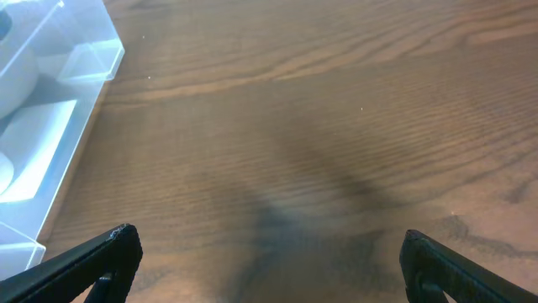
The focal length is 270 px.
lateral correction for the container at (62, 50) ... left
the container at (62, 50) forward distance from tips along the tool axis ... 0.229 meters
